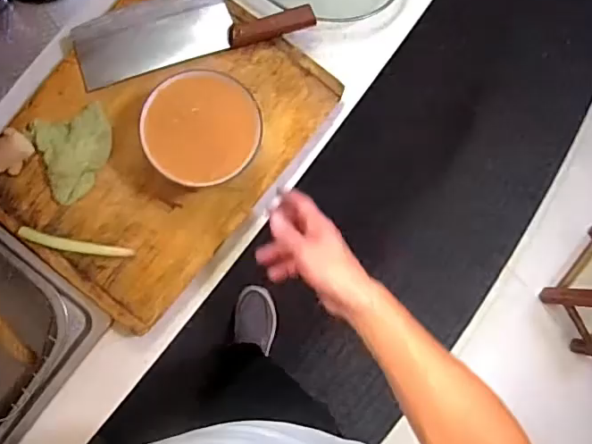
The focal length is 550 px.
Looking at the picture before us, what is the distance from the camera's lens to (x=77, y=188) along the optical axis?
633mm

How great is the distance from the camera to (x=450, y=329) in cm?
160.2

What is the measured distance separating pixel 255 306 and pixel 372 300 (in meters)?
0.962

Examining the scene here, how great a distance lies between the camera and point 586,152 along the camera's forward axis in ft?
5.494

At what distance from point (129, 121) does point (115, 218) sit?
126mm

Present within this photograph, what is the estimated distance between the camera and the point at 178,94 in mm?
633

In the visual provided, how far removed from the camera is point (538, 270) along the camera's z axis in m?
1.648

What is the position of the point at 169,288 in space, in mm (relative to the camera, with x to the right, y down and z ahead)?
(-157, 83, 667)

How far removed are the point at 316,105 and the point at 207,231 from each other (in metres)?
0.223

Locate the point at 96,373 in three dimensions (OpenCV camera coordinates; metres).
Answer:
(-0.254, 0.196, 0.657)

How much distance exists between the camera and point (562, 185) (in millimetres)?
1664

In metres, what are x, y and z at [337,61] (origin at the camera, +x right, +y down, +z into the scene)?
(0.066, -0.226, 0.758)

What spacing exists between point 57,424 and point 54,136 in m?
0.379

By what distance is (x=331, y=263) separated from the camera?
55.2 cm

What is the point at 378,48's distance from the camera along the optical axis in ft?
2.573

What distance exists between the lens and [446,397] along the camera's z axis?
0.476 metres
